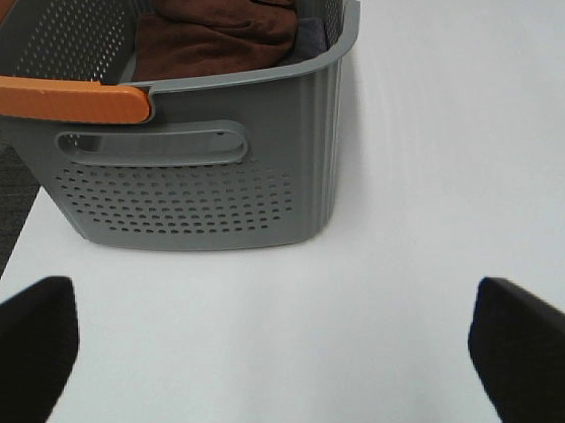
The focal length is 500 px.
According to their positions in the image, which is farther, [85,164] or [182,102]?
[85,164]

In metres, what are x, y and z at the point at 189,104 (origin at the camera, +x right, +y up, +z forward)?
(-0.052, 0.060, 0.279)

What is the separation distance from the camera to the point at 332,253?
16.68 inches

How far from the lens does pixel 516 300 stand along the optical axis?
0.106 metres

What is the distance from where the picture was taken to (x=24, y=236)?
459mm

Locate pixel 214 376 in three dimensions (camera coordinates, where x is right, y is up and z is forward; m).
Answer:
(-0.050, -0.120, 0.372)

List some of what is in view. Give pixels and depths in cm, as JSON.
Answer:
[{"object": "brown folded towel", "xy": [216, 22], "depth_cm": 52.0}, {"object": "orange handle", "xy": [15, 81], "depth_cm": 27.5}]

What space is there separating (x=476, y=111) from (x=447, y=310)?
0.226 meters

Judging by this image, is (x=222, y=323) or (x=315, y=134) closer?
(x=315, y=134)

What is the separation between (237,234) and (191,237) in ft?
0.124

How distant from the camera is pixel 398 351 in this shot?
37.2 cm

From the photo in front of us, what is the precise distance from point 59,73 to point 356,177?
0.923ft

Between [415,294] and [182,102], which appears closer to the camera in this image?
[182,102]

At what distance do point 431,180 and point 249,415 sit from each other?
0.836 ft

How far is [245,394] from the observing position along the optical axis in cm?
36.3

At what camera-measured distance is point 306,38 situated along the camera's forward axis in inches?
21.65

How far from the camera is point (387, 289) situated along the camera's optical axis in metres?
0.400

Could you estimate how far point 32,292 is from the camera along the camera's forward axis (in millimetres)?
105
